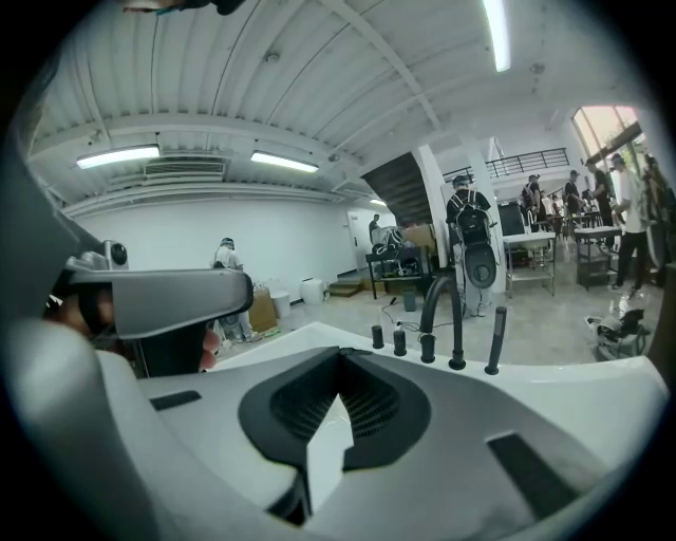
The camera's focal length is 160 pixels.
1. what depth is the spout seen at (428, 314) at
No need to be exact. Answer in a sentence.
The camera sees the spout seen at (428, 314) at a depth of 0.3 meters.
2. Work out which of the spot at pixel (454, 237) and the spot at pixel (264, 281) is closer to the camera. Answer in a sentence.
When the spot at pixel (454, 237) and the spot at pixel (264, 281) are compared by distance to the camera, the closer is the spot at pixel (454, 237).
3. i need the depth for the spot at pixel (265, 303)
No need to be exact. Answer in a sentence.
From where the picture was taken, the spot at pixel (265, 303) is about 2.3 meters away.
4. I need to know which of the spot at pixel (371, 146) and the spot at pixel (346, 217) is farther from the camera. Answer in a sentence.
Of the two, the spot at pixel (371, 146) and the spot at pixel (346, 217), the farther is the spot at pixel (346, 217).
